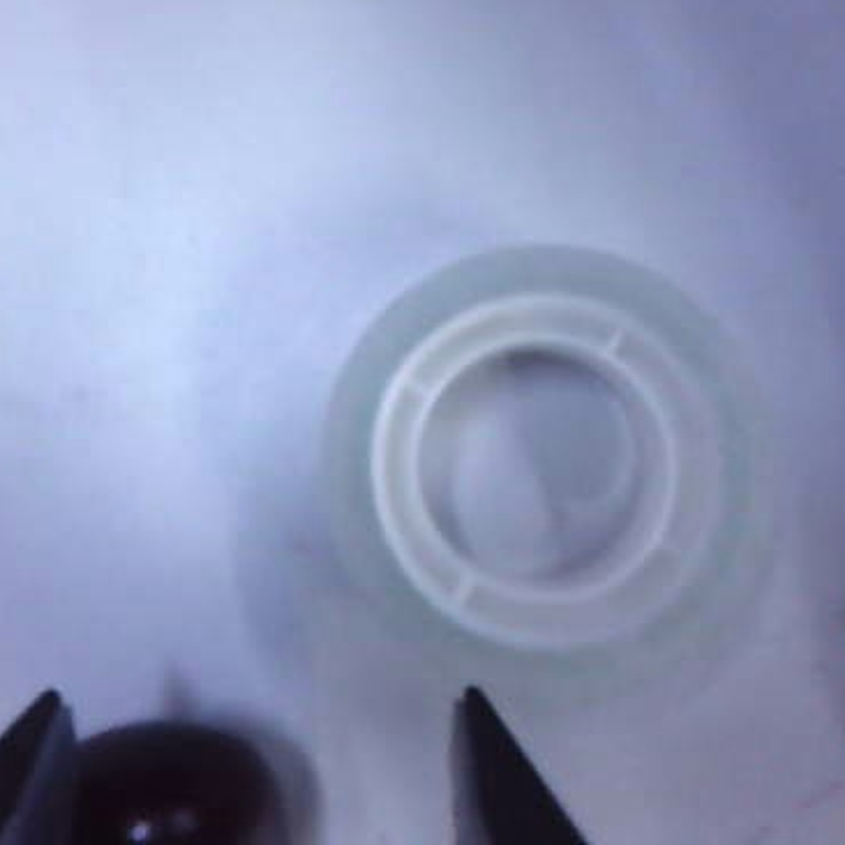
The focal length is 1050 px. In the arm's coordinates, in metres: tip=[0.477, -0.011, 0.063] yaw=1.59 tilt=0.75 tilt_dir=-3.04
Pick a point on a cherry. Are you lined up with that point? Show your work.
Cherry: at (172, 795)
Where the gripper would land if lowered straight down: (308, 651)
Error right in the picture ≈ -0.012 m
Error up in the picture ≈ -0.013 m
Picture right, in the arm's axes = (cos(yaw), sin(yaw)) = (cos(1.59), sin(1.59)) = (-0.019, 1.000)
Picture up, in the arm's axes = (-sin(yaw), cos(yaw)) = (-1.000, -0.019)
Move = error right × picture right + error up × picture up = -0.012 × (-0.019, 1.000) + (-0.013) × (-1.000, -0.019) = (0.013, -0.012) m
New position = tip + move = (0.477, -0.011) + (0.013, -0.012) = (0.490, -0.023) m
Distance to move = √(0.013² + (-0.012)²) = 0.018 m
Lined up (within 0.02 m)? 0.018 < 0.02, so yes
